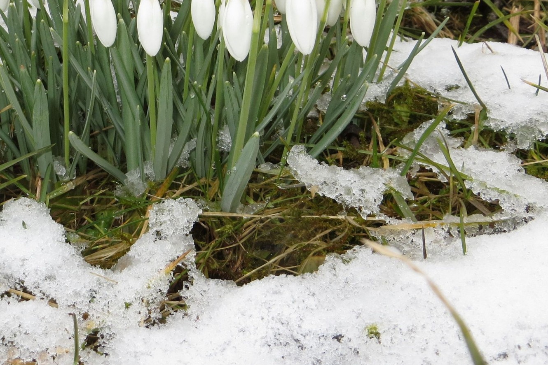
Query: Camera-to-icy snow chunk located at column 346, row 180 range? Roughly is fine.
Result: around 0.30 m
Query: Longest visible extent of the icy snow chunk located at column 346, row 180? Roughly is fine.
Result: around 0.05 m
